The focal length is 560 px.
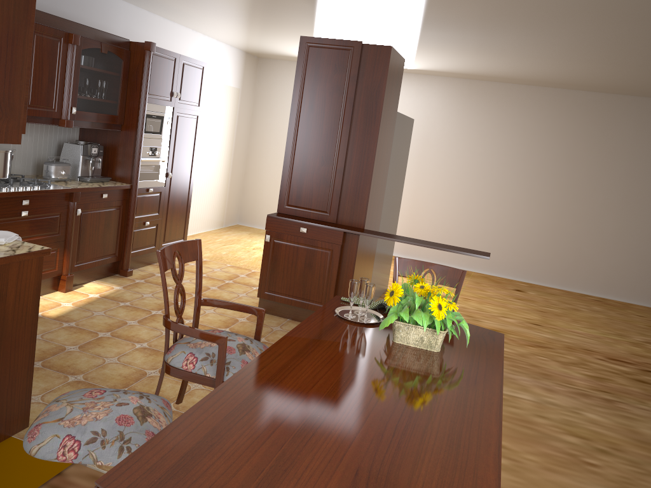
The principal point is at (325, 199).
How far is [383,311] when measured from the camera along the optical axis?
7.82 ft

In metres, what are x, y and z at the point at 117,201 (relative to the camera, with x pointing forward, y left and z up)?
(4.76, 1.76, -0.02)

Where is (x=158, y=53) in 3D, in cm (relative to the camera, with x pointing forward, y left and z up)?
(496, 147, 129)

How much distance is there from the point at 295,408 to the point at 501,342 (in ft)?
3.56

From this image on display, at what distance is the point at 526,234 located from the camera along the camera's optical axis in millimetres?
7137

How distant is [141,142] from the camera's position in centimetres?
482

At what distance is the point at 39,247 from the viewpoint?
2420 millimetres

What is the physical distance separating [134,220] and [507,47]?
11.8ft

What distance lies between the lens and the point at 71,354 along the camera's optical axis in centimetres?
326

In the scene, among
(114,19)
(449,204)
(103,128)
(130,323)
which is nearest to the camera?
(130,323)

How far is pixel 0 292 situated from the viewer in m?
2.23

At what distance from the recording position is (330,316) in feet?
7.33

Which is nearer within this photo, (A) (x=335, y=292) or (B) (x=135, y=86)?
(A) (x=335, y=292)

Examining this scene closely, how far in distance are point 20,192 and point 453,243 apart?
5284 mm

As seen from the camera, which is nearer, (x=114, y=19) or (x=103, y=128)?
(x=103, y=128)

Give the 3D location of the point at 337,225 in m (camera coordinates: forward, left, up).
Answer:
(4.32, -0.10, -0.20)

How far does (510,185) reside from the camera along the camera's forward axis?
23.5ft

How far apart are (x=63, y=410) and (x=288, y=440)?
722 mm

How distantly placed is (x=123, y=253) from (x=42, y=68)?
5.67 ft

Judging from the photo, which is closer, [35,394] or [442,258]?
[35,394]

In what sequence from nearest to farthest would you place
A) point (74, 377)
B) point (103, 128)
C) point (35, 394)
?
point (35, 394) < point (74, 377) < point (103, 128)

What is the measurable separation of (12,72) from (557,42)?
3882 mm

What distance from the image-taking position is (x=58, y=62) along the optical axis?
4.07 metres
